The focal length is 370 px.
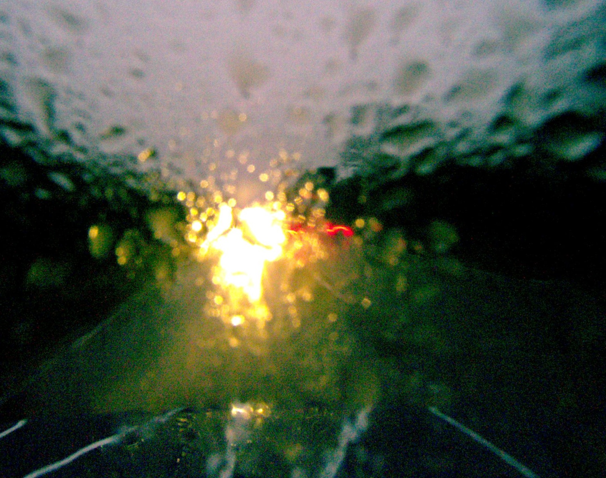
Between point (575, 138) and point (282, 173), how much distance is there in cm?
1064

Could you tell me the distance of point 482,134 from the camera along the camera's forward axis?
21.4 m

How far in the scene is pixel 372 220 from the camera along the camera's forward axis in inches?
1201

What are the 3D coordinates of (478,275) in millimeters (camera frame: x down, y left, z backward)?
(897, -4328, -10269)

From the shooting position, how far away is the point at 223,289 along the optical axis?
332 inches

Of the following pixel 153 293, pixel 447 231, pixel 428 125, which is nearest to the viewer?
pixel 153 293

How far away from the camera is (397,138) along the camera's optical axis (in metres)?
33.9

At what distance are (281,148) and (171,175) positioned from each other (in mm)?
14135

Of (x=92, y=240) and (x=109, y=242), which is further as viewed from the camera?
(x=109, y=242)

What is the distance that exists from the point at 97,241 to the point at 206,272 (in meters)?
9.20

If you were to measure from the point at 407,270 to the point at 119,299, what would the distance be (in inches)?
299

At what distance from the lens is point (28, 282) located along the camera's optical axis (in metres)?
13.9

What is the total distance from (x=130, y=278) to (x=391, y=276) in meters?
7.03

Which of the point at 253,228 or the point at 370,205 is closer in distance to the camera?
the point at 253,228

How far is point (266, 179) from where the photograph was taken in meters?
17.9

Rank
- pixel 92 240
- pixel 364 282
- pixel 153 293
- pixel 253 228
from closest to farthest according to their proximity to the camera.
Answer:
pixel 153 293 < pixel 364 282 < pixel 92 240 < pixel 253 228

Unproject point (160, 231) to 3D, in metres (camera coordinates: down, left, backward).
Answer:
(-0.62, 11.60, -28.60)

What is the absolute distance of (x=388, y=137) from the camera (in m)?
29.3

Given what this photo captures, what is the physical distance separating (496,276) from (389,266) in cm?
287

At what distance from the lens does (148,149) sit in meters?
27.5

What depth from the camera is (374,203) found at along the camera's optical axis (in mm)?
29441

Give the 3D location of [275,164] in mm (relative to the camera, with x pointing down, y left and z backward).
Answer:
(-3632, 1396, -17774)

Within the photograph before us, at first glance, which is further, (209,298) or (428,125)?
(428,125)
